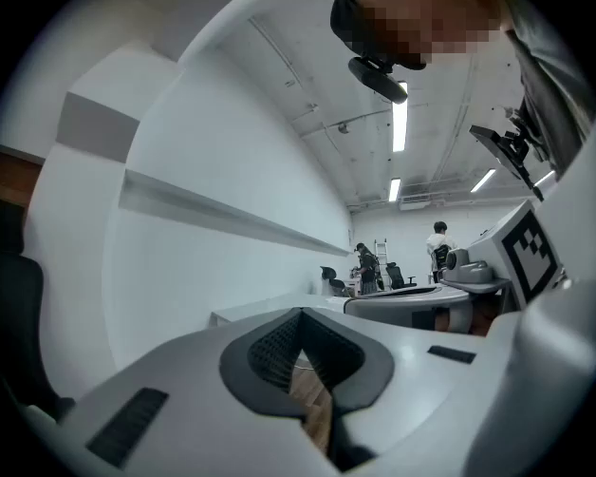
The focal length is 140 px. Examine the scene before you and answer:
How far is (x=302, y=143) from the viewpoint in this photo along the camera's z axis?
2.125 meters

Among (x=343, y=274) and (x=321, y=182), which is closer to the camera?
(x=321, y=182)

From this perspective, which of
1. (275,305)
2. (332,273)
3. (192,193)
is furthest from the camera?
(332,273)

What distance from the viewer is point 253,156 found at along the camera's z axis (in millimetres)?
1167

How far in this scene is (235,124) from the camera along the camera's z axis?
992mm

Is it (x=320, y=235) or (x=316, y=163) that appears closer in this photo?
(x=320, y=235)

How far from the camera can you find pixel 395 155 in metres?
2.499

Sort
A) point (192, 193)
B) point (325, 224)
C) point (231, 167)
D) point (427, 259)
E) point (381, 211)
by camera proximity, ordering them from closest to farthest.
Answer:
point (192, 193)
point (231, 167)
point (325, 224)
point (427, 259)
point (381, 211)

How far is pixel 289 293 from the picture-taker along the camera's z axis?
5.380 feet

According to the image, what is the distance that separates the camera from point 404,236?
405.9cm

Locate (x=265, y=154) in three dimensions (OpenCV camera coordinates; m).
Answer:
(-0.332, -0.849, 1.309)

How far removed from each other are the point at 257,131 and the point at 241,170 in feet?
1.868

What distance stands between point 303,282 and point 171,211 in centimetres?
170.2

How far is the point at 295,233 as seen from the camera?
1763 mm

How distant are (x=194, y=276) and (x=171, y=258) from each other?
0.600 feet

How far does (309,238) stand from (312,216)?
34.1 cm

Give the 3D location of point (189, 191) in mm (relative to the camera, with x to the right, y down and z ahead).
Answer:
(-630, -273, 697)

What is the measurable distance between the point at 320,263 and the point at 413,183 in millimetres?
3675

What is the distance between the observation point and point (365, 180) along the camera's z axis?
3486 millimetres

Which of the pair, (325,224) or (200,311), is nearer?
(200,311)

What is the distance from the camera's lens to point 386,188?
3.767 metres

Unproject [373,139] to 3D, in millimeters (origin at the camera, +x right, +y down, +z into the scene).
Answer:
(1407, -1868, 2184)

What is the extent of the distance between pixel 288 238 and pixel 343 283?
0.928 meters
